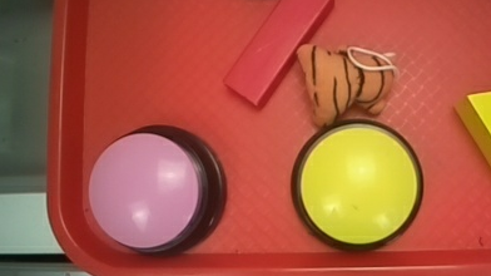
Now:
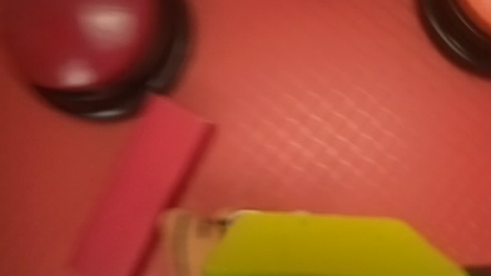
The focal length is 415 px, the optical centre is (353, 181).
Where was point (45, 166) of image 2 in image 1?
[212, 19]
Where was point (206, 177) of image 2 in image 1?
[323, 39]
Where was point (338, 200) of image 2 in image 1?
[414, 65]
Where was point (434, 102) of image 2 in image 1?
[486, 7]
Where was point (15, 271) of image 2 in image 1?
[177, 90]
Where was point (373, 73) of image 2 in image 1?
out of view
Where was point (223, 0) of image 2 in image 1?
out of view
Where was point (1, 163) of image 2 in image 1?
[179, 15]
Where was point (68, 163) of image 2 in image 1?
[228, 19]
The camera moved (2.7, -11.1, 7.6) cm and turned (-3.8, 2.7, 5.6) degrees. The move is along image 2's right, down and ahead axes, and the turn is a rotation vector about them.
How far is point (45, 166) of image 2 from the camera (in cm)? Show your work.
Match in image 1: (212, 19)
Lens distortion: too large to triangulate
Depth by eye ≈ 19.1 cm
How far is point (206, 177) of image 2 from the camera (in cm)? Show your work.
Match in image 1: (323, 39)
Lens distortion: small
Corrected for the turn = (323, 39) rotated by (3.8, -2.7, -5.6) degrees = (287, 11)
Shift in y = 11 - 177 = -166 px
Pixels from centre = 11 - 181 = -170 px
Depth = (focal length * move down - pixels from centre * move ahead) / shift = (415 * (-11.1) - (-170) * 7.6) / (-166) = (-4606.5 - (-1292)) / (-166) = -3314.5 / (-166) = 20.0 cm
